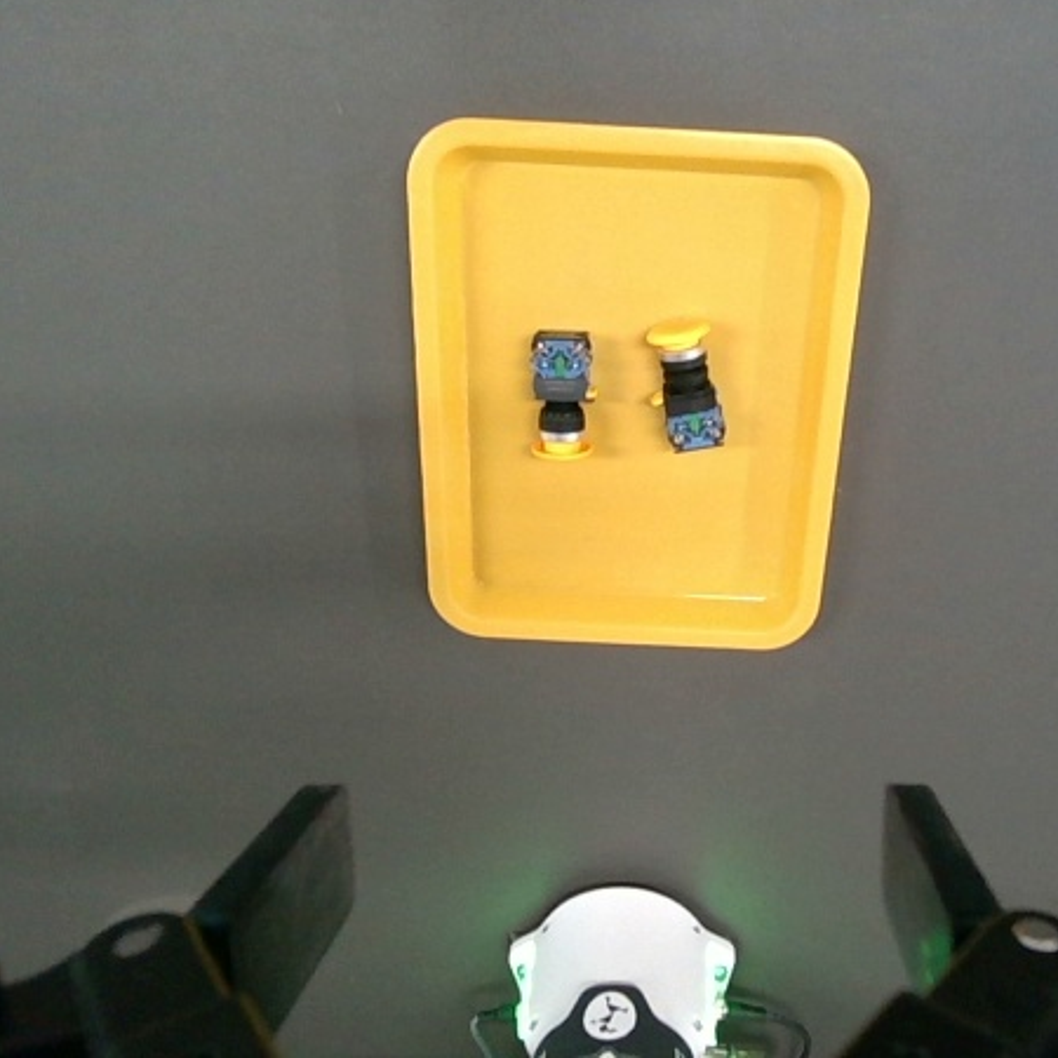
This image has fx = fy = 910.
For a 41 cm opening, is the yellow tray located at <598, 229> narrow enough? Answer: yes
